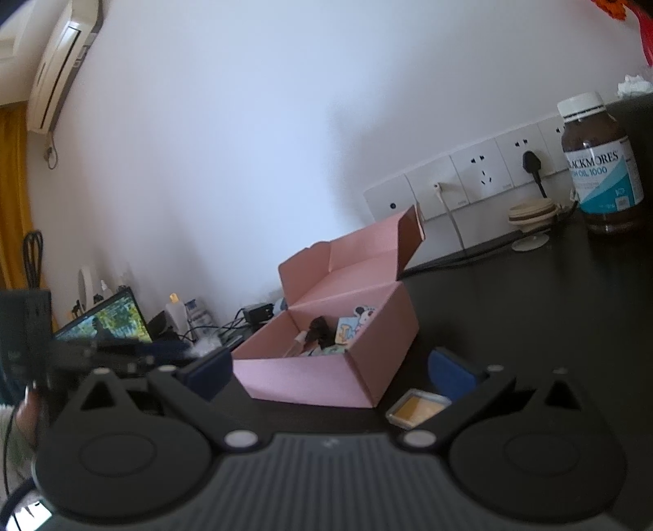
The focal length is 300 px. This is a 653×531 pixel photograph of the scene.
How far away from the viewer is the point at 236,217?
0.671m

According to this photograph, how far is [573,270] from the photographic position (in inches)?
9.31

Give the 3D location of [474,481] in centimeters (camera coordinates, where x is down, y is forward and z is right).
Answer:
(3.7, 4.0, 2.6)

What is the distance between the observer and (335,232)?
583mm

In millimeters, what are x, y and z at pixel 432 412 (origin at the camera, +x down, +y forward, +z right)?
(90, 180, 69)

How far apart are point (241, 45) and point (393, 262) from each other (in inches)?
23.23

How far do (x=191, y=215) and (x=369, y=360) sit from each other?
68.1 centimetres

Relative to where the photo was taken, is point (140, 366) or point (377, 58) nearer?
point (140, 366)

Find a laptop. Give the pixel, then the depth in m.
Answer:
(106, 322), 0.655 m

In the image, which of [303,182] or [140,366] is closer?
[140,366]

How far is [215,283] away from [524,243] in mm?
711

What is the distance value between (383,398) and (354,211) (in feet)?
1.291

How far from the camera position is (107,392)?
66mm

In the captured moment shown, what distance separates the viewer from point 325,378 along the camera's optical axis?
227 millimetres

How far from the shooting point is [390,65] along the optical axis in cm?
42.4

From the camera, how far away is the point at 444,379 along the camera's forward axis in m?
0.104

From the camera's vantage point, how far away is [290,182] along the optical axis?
586 millimetres

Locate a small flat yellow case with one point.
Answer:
(420,408)

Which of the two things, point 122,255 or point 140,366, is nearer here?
point 140,366
